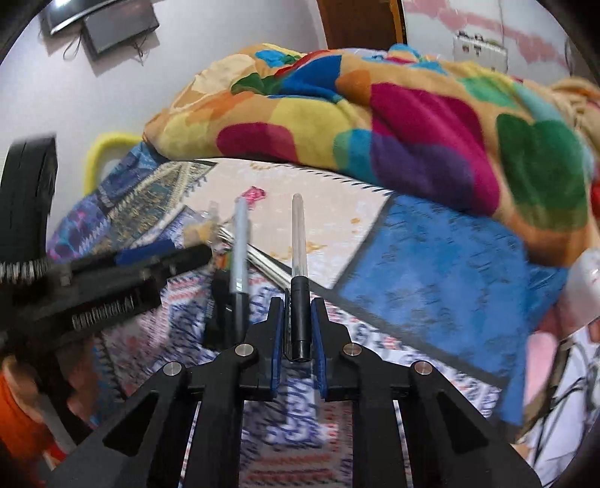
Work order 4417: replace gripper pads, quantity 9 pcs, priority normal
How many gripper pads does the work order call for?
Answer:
9 pcs
Give the depth of point (295,78) relative to the camera.
Answer:
roughly 332 mm
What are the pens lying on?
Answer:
They are on a patterned patchwork cloth that looks like a bed cover.
From the camera's point of view, which is nearer: the point at (443,263) or the point at (300,319)?
Answer:
the point at (300,319)
what is distance of point (190,168) to the camera
Answer:
roughly 313 mm
Find the distance between the marker at (240,244) and the camera.
Answer:
roughly 168 mm
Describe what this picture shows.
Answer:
A black two-jawed gripper points at a pen with a black end, with more pens nearby, a second black device held by a hand on the left, and a colourful blanket heaped behind.
